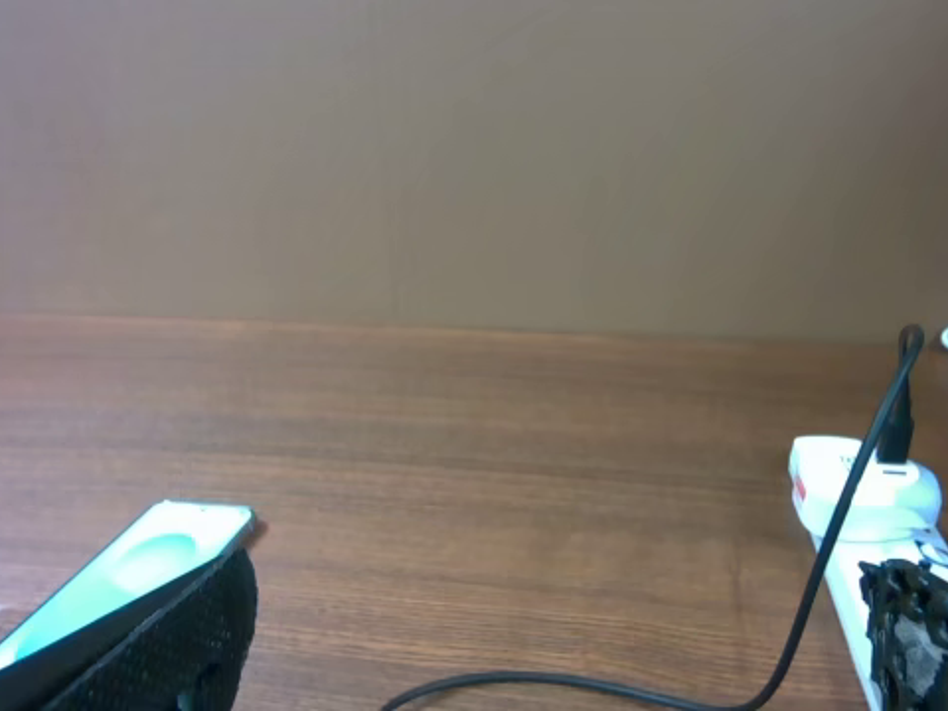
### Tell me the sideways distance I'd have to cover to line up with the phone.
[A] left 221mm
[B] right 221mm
[A] left 221mm

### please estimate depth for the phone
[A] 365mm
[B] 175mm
[A] 365mm

